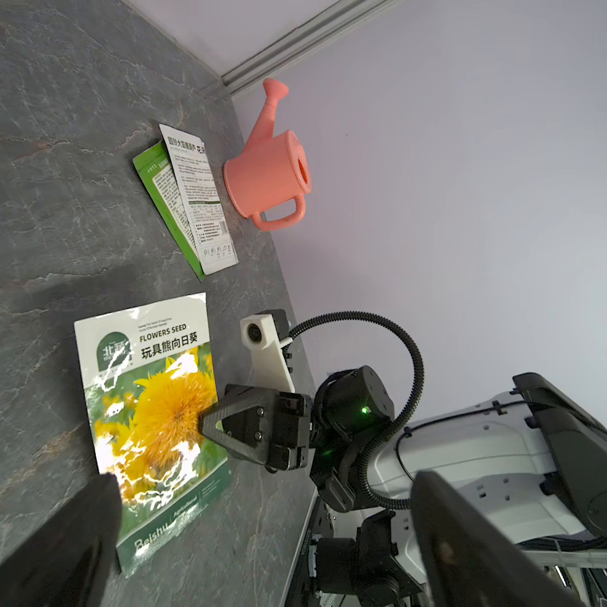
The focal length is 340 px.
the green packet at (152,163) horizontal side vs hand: left
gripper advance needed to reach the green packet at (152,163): 34.0 centimeters
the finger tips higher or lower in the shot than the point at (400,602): higher
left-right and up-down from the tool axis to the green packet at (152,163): 11.9 centimeters to the left, then 4.3 centimeters up
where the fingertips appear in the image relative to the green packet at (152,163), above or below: below
